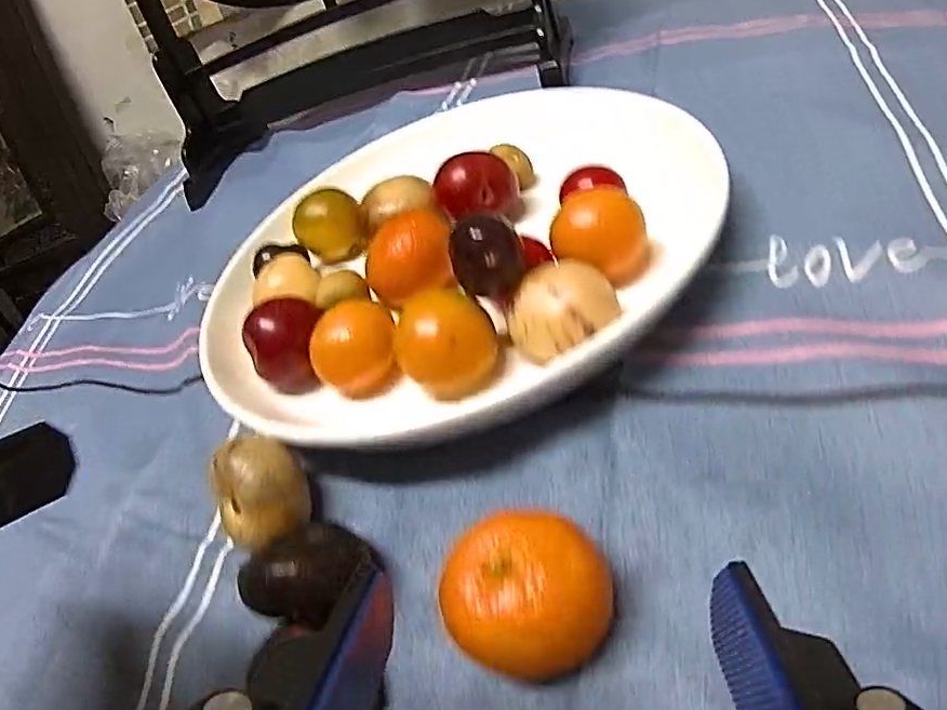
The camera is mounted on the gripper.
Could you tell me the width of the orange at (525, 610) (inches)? 1.8 inches
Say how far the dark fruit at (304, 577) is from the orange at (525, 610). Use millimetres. 70 millimetres
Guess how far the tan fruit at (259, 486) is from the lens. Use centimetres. 20.7 centimetres
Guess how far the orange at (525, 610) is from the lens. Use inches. 6.1 inches
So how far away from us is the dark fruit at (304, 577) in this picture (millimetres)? 180 millimetres
